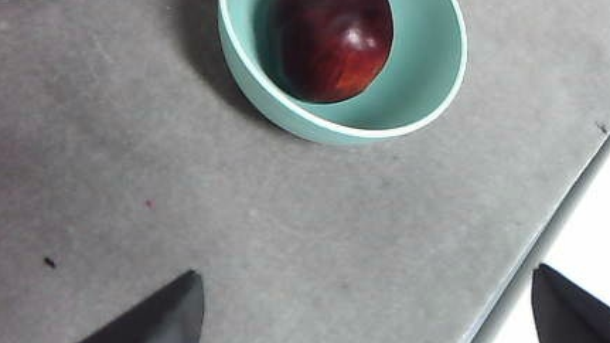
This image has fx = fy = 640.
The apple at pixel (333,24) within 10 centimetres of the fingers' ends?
No.
